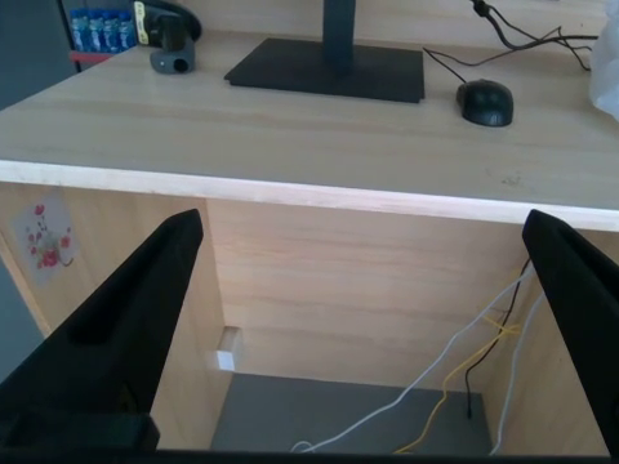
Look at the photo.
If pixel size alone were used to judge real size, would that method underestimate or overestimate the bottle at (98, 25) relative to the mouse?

underestimate

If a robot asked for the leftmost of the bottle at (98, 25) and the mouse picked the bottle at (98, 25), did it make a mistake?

no

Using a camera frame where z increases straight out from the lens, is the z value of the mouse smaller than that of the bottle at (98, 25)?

yes

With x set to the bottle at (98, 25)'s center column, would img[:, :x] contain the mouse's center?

no

